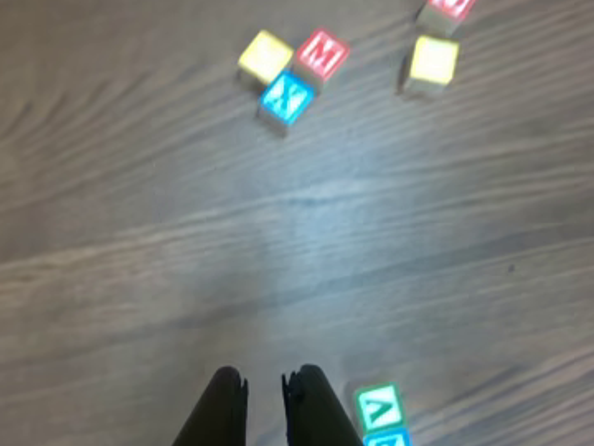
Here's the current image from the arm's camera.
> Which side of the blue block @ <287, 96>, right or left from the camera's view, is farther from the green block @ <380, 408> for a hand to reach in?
left
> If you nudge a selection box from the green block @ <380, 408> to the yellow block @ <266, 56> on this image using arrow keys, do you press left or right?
left
